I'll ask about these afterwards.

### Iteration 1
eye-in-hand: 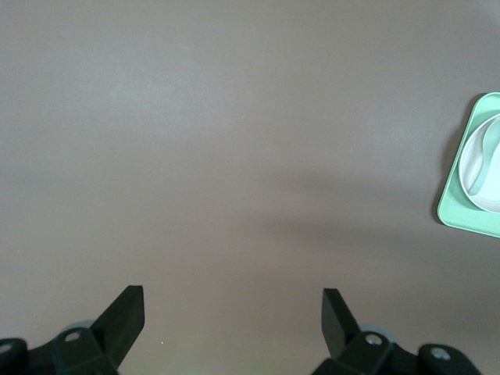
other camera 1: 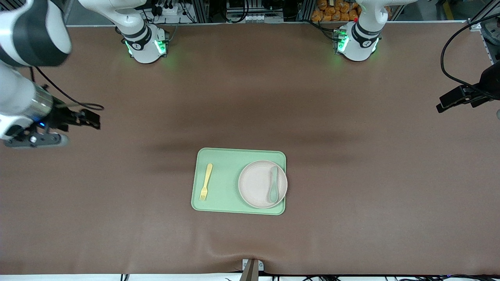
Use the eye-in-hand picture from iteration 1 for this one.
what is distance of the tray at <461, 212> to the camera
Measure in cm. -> 60.4 centimetres

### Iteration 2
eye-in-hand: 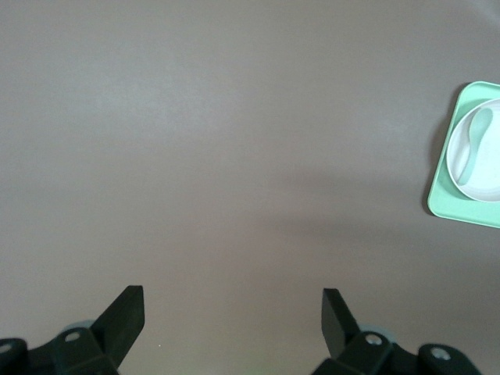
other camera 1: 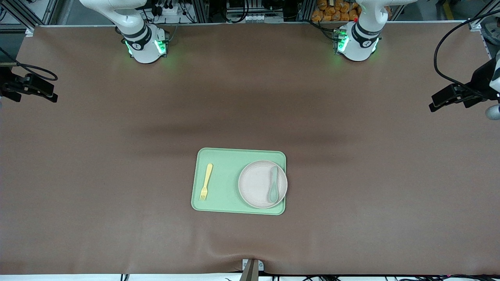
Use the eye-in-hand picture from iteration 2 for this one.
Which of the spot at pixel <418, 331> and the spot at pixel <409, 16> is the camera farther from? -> The spot at pixel <418, 331>
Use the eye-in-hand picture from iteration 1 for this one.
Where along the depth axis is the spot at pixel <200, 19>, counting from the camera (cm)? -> 54.6 centimetres
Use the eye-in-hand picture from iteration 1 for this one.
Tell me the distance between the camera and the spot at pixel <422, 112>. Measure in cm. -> 57.7 centimetres
